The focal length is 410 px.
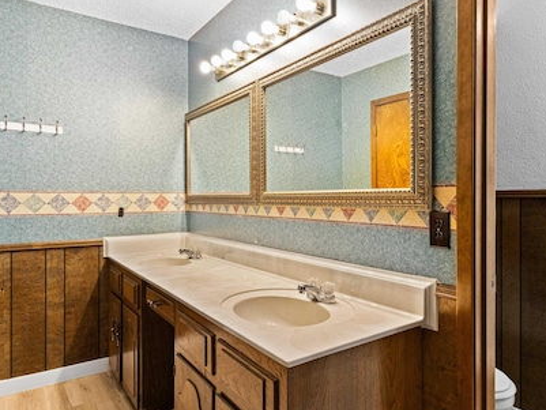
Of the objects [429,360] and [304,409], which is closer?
[304,409]

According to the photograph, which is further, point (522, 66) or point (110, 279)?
point (110, 279)

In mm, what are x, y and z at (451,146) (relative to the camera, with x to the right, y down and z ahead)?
(545, -179, 1203)

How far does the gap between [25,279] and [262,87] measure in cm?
184

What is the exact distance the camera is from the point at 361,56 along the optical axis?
153cm

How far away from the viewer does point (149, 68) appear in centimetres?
299

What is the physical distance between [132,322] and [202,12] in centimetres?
190

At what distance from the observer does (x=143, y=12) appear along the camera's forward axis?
2699 mm

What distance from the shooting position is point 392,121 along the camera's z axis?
1.41 meters

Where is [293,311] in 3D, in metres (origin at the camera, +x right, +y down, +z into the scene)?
(0.08, 0.40, 1.55)

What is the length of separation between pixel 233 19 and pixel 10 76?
1.35 m

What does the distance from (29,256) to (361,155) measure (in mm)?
2164

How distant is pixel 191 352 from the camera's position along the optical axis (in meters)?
1.47

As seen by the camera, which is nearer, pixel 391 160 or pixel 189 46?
pixel 391 160

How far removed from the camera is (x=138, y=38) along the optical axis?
2949 millimetres

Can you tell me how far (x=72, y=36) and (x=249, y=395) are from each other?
2.56 m

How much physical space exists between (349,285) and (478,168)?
0.62 meters

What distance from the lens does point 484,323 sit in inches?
45.3

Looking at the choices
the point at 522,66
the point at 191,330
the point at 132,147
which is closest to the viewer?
the point at 191,330

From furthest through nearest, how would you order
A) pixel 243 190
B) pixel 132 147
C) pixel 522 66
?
pixel 132 147, pixel 243 190, pixel 522 66

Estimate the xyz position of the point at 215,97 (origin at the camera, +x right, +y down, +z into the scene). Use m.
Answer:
(-0.36, -0.69, 2.69)

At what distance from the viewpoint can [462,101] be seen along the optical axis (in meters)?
1.15

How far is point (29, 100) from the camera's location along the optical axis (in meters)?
2.64
